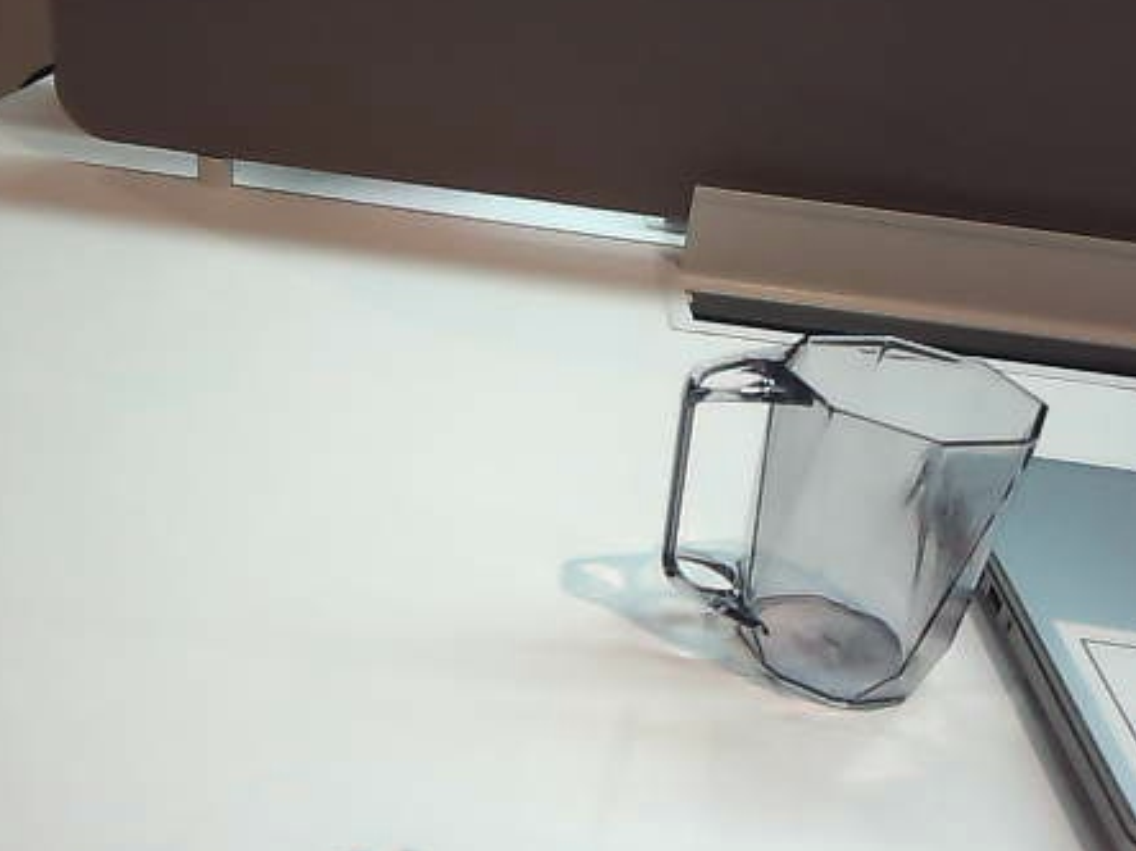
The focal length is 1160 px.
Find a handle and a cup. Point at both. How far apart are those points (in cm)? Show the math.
Handle: at (773, 375), depth ≈ 36.1 cm
Cup: at (898, 444), depth ≈ 33.1 cm
Offset across the image ≈ 3.5 cm
Depth offset = 36.1 - 33.1 = 3.0 cm
Straight-line distance = √(offset across the image² + depth offset²) = √(3.5² + 3.0²) = 4.6 cm
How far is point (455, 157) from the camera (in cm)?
76.2
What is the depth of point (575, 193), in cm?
76.9
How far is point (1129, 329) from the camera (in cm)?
74.8
